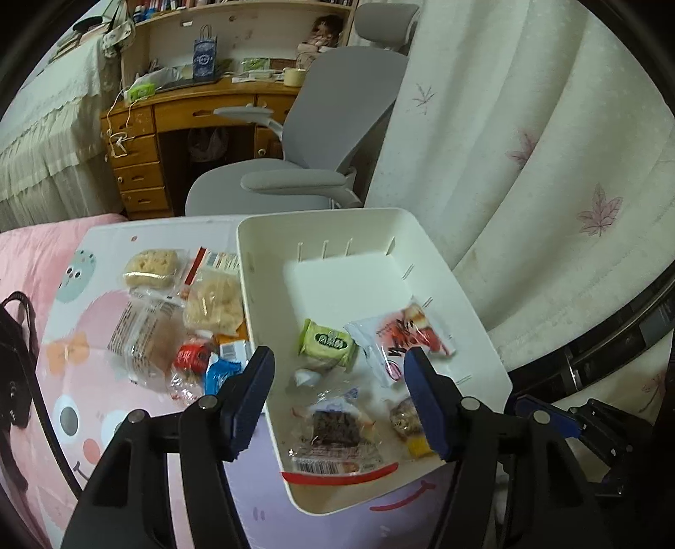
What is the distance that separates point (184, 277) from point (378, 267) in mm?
288

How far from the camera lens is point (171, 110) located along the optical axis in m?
0.767

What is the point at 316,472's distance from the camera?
161 mm

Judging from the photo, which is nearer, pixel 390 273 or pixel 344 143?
pixel 390 273

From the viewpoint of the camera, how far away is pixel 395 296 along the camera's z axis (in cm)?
37.6

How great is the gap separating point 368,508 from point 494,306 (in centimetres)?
28.2

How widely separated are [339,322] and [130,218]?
157.1cm

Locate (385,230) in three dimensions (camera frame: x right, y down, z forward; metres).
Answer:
(0.075, -0.085, 0.383)

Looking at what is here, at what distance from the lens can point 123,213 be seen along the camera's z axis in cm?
115.2

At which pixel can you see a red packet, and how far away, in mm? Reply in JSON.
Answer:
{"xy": [190, 357], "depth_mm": 238}

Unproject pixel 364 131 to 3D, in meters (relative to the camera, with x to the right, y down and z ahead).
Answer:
(0.069, -0.373, 0.545)

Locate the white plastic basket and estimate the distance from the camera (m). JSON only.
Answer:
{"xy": [460, 296], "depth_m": 0.288}

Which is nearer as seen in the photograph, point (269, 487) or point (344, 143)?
point (269, 487)

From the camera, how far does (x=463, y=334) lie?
0.290 meters

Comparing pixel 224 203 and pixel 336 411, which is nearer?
pixel 336 411

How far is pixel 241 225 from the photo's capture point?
0.287 m

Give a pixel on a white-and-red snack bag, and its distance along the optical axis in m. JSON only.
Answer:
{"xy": [401, 338], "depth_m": 0.279}

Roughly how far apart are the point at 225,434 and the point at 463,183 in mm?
386

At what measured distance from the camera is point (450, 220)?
0.360 metres

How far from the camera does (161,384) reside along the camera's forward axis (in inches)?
8.82

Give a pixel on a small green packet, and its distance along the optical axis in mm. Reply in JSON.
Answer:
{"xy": [327, 344], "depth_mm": 293}

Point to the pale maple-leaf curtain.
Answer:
(549,148)

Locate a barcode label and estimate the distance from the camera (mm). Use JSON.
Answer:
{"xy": [318, 466], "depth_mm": 165}
